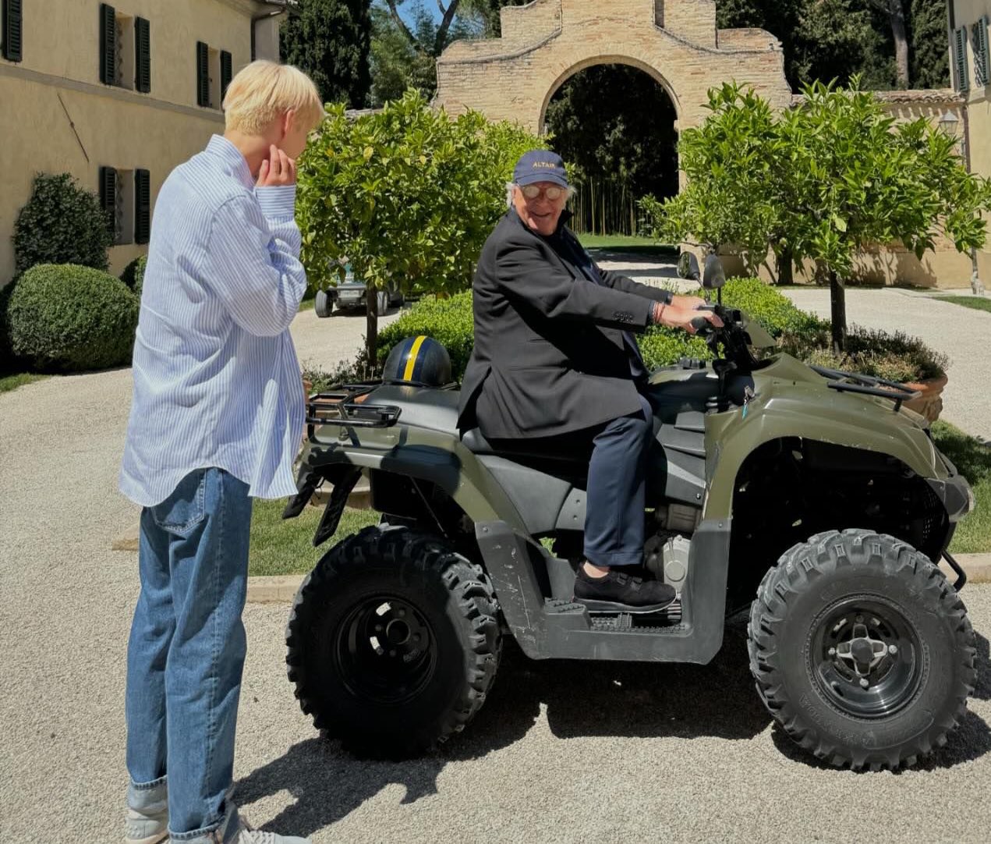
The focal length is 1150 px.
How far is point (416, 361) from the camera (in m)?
4.43
